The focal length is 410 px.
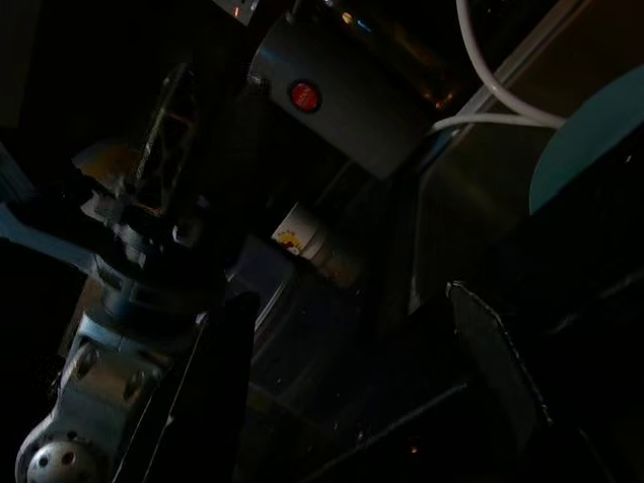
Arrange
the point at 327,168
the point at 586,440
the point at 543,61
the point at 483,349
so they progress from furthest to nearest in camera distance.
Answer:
the point at 327,168, the point at 543,61, the point at 483,349, the point at 586,440

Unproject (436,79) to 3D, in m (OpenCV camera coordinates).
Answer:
(0.158, -0.224, 0.573)

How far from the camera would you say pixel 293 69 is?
1.734 ft

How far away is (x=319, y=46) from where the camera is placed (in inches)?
21.17

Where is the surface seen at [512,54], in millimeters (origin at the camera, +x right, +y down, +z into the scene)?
(226, -222, 490)

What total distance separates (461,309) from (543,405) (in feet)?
0.103

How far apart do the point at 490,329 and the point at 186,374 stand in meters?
0.063

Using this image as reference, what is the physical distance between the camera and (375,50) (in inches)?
22.41

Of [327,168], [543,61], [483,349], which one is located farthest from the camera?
[327,168]

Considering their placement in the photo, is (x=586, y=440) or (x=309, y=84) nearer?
(x=586, y=440)

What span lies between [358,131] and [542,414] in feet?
1.615

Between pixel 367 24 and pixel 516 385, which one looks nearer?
pixel 516 385

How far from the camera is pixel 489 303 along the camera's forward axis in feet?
0.299

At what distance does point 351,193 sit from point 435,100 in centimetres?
18.6

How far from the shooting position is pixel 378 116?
1.777 feet

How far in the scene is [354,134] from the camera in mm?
531

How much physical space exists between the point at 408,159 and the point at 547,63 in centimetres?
19.0

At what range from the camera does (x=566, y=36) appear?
17.68 inches

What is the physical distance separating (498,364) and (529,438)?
0.049 ft

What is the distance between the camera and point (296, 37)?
52.9 cm

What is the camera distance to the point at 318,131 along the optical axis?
534 millimetres

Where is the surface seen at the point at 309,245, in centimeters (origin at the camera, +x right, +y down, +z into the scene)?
(-2.1, 0.5, 67.5)

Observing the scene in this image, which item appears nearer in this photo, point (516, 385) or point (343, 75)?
point (516, 385)
